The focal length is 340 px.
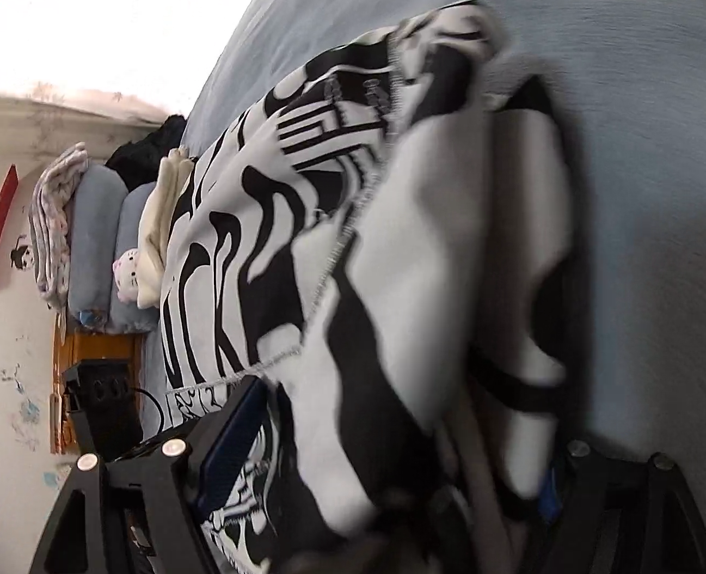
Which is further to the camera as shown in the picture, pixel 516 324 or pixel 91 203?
pixel 91 203

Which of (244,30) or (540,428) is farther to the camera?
(244,30)

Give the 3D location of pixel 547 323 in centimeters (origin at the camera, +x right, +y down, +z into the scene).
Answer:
(4.7, 0.9, 7.0)

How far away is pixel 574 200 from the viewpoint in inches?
3.13

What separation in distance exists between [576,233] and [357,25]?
0.233 m

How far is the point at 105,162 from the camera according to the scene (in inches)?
52.25

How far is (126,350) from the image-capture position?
54.56 inches

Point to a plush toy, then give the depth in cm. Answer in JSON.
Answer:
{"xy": [128, 280], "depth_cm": 91.1}

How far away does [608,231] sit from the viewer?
71mm

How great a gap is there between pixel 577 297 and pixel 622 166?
0.134 ft

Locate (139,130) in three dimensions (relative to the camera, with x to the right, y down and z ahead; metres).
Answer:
(-1.097, -0.784, 1.311)

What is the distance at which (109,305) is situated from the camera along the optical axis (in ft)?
3.332

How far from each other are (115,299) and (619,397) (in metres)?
1.330

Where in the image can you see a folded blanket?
(54, 220)

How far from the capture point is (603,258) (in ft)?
0.235

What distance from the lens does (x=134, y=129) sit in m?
1.292

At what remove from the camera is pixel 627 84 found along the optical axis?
2.42 inches

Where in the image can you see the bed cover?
[672,133]

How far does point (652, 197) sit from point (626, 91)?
36 millimetres

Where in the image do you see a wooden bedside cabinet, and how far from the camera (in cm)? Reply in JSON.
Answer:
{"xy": [100, 350], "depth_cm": 123.8}

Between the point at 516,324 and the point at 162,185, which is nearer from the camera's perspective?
the point at 516,324
